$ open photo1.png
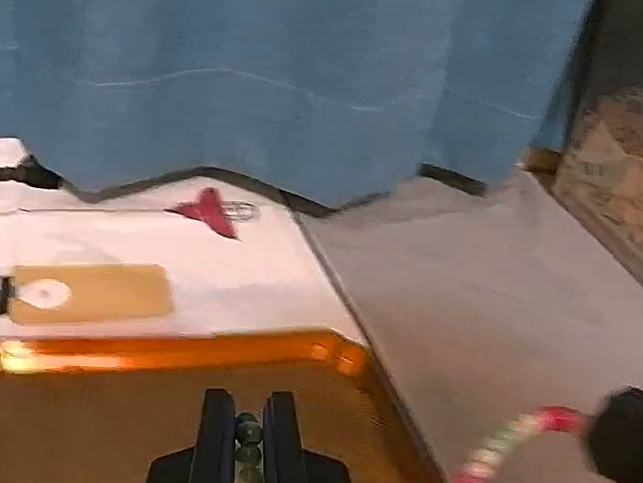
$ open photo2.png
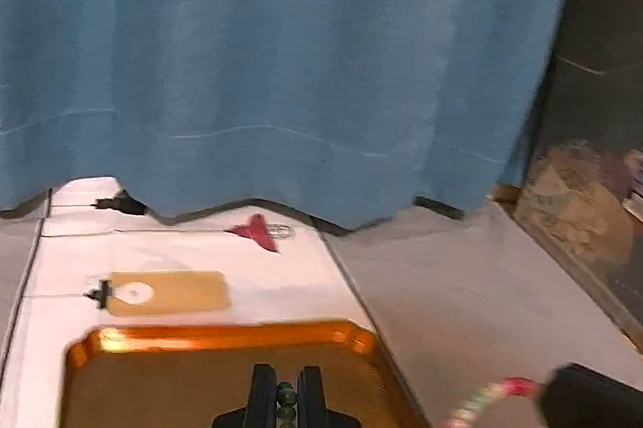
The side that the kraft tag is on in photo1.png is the left.
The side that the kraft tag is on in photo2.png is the left.
